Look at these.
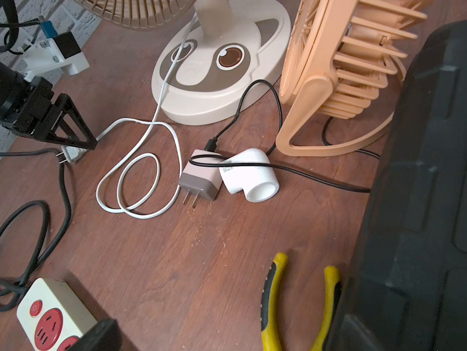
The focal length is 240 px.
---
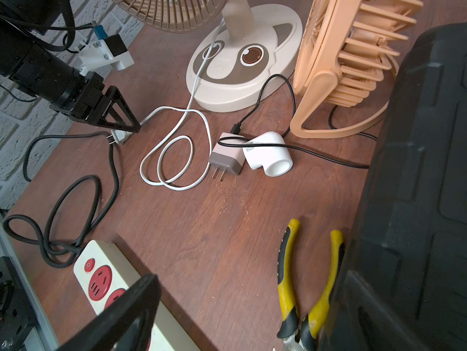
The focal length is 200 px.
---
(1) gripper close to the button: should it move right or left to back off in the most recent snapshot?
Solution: Right.
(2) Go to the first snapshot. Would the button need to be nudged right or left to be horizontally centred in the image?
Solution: Right.
